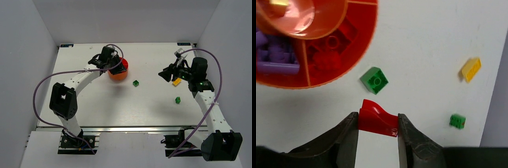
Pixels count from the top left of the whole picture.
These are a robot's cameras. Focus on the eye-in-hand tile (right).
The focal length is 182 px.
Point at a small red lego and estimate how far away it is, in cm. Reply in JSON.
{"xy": [374, 115], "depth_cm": 13.5}
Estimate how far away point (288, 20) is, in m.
0.199
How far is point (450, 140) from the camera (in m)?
0.529
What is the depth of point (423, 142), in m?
0.084
